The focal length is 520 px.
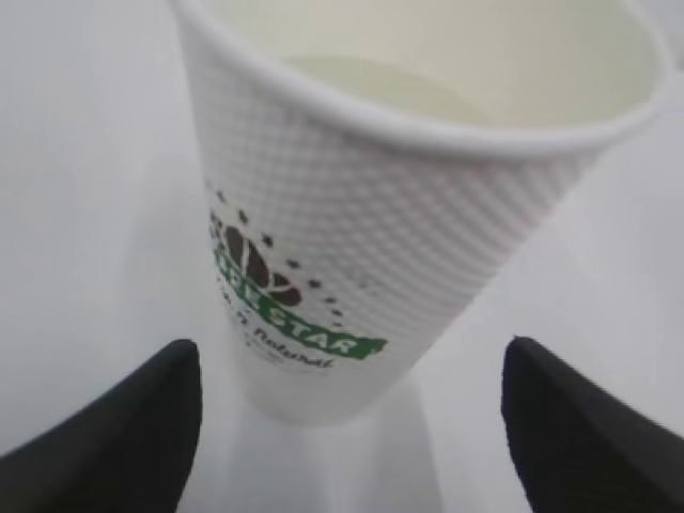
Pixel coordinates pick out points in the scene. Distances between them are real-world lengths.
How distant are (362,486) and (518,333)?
80 mm

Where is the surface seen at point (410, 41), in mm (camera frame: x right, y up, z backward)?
(18, 52, -140)

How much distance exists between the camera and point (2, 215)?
0.177m

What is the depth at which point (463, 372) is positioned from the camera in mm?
172

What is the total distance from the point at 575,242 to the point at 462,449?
0.114 m

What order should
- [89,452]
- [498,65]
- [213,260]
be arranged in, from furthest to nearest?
[213,260], [498,65], [89,452]

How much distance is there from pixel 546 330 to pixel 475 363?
34 mm

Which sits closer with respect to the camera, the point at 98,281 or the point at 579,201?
the point at 98,281

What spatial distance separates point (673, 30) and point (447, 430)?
1.215 ft

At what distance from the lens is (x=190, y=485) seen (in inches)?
5.25

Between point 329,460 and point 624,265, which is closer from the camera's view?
point 329,460

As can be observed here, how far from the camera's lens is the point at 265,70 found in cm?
7.8

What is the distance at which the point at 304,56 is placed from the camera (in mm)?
134

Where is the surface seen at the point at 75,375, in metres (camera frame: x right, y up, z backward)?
(-0.073, -0.038, -0.146)

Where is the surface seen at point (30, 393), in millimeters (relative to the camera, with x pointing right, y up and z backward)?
(-82, -41, -140)

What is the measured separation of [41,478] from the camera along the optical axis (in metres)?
0.067

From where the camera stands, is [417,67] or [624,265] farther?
[624,265]

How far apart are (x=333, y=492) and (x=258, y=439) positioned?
0.080ft

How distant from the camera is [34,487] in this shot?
6.5cm

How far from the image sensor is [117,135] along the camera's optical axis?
0.215 m

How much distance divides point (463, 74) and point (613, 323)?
0.394ft

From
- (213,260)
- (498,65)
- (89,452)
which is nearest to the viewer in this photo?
(89,452)

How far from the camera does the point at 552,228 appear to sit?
0.754ft
